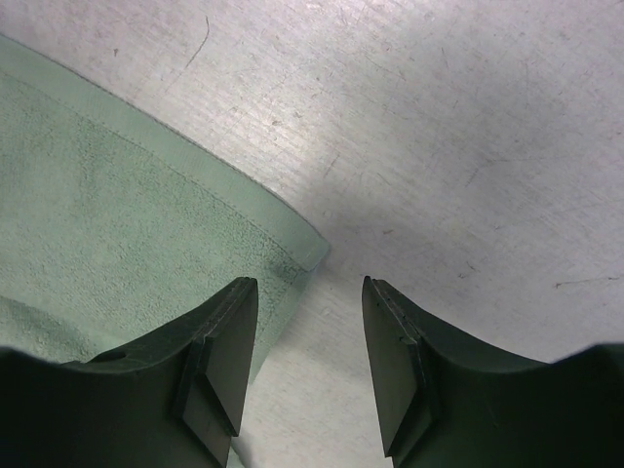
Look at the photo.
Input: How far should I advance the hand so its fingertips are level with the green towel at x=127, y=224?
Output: Still 4.4 cm.
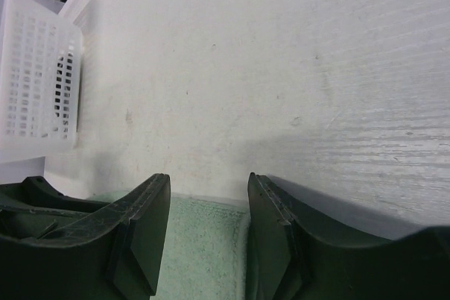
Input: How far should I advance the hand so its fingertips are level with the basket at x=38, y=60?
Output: Still 25.8 cm.
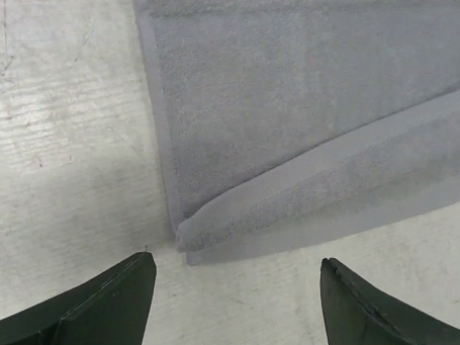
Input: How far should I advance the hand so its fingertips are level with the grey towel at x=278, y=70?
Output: Still 14.7 cm.
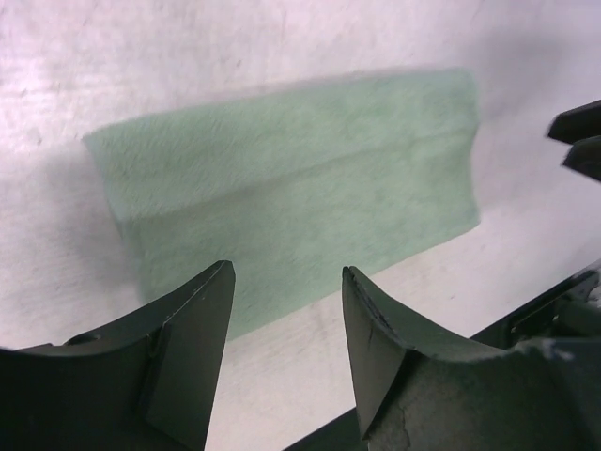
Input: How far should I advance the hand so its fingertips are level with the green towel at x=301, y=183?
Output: Still 9.2 cm.
